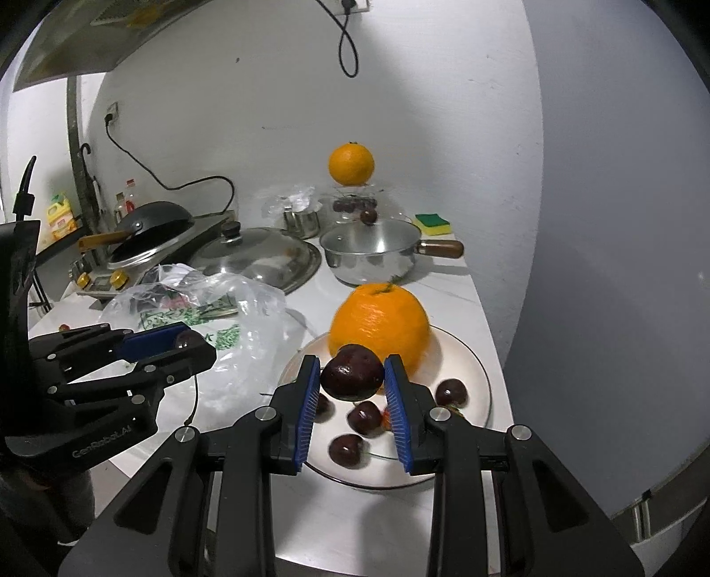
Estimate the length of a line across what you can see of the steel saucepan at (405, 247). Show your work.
True size ~ 21.4 cm
Edge pixels: (325, 256), (461, 242)
Size in pixels = sqrt((461 - 325)**2 + (256 - 242)**2) = 137 px
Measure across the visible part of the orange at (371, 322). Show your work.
True size ~ 8.4 cm
Edge pixels: (335, 313), (430, 337)
Size in pixels = sqrt((430 - 335)**2 + (337 - 313)**2) = 98 px
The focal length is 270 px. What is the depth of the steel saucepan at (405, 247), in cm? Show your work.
Depth = focal length * true size / size in pixels = 270 * 21.4 / 137 = 42.2 cm
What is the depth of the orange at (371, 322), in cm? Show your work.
Depth = focal length * true size / size in pixels = 270 * 8.4 / 98 = 23.1 cm
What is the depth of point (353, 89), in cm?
53.4
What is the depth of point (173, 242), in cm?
51.3
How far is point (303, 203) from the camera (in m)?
0.585
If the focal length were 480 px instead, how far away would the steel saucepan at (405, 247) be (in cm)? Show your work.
Depth = focal length * true size / size in pixels = 480 * 21.4 / 137 = 75.0 cm
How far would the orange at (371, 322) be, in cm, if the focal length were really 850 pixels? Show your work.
Depth = focal length * true size / size in pixels = 850 * 8.4 / 98 = 72.9 cm
